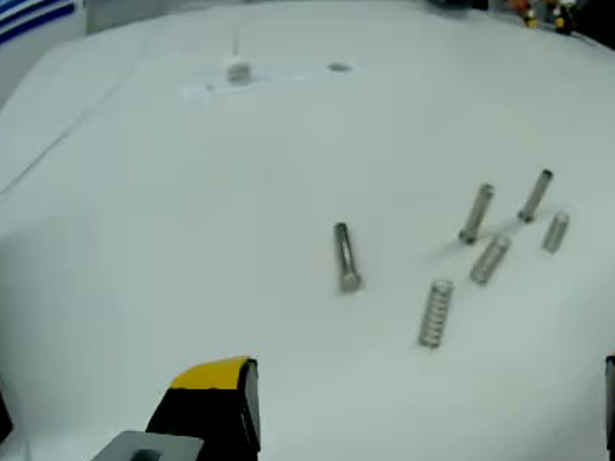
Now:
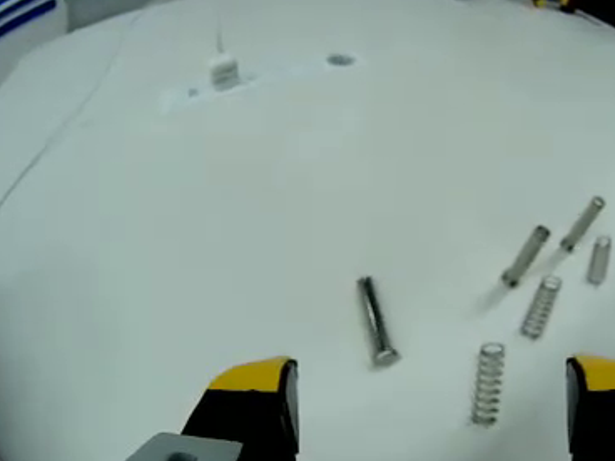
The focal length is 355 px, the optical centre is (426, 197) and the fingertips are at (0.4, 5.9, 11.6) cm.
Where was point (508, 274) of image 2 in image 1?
[465, 232]
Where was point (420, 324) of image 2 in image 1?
[384, 263]
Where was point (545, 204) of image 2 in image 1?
[507, 184]
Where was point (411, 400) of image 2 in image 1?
[369, 320]
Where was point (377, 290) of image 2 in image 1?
[350, 233]
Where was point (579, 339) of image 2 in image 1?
[527, 294]
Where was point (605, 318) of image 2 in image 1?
[557, 280]
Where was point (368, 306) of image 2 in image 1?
[342, 245]
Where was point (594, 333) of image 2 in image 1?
[543, 291]
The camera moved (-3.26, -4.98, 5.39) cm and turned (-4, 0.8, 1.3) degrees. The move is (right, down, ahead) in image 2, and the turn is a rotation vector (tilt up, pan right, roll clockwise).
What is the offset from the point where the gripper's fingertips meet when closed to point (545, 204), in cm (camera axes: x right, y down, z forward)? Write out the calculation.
In image 1: (507, 184)
Lens distortion: small
With the camera's turn undone = (507, 184) rotated by (4, -0.8, -1.3) degrees = (502, 157)
Shift in y = 157 - 204 = -47 px
Pixels from centre = 157 - 197 = -40 px
Depth = (focal length · move down - pixels from centre · move ahead) / shift = (355 · (-4.98) - (-40) · 5.39) / (-47) = (-1767.9 - (-215.6)) / (-47) = -1552.3 / (-47) = 33.0 cm
Right of the camera ≈ 11.5 cm
Down from the camera ≈ 0.7 cm
Offset = (right, down, depth) - fingertips = (11.5, 0.7, 33.0) - (0.4, 5.9, 11.6) = (11.1, -5.2, 21.4) cm
Between the fingers? no
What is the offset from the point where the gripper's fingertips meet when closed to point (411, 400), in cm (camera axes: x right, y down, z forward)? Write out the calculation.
In image 1: (369, 320)
Lens distortion: too large to triangulate
Depth ≈ 18.5 cm
Right of the camera ≈ -0.9 cm
Down from the camera ≈ 12.0 cm
Offset = (right, down, depth) - fingertips = (-0.9, 12.0, 18.5) - (0.4, 5.9, 11.6) = (-1.3, 6.1, 6.9) cm
Between the fingers? no
